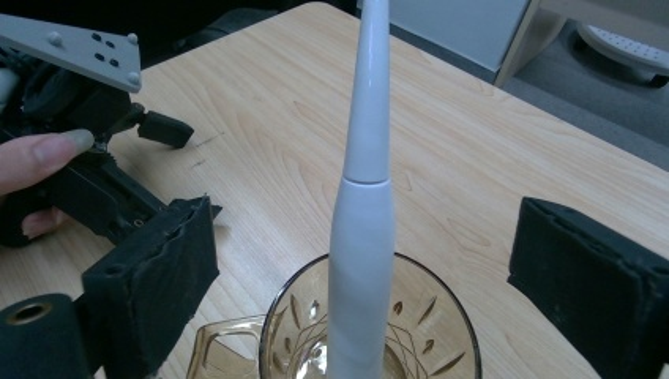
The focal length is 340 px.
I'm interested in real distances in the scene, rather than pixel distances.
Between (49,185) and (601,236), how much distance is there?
24.8cm

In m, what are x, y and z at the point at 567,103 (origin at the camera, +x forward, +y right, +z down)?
(1.267, 0.874, -0.324)

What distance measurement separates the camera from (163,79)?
373 millimetres

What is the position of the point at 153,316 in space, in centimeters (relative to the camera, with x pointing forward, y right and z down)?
(6.4, -3.4, 2.4)

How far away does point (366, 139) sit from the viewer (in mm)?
92

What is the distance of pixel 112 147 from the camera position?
12.14 inches

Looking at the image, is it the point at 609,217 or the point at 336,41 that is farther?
the point at 336,41

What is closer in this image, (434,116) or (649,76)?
(434,116)

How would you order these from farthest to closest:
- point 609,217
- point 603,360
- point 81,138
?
point 609,217, point 81,138, point 603,360

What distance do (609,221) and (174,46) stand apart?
157.0cm

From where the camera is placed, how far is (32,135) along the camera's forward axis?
7.18 inches

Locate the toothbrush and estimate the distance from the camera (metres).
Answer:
[363,206], 0.096 metres

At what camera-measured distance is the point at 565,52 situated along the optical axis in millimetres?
1478

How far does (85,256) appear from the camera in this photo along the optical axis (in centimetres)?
24.4

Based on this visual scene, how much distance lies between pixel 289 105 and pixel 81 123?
193 mm

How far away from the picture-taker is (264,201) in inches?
10.91

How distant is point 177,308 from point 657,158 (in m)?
1.51

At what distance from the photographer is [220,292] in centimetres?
23.1
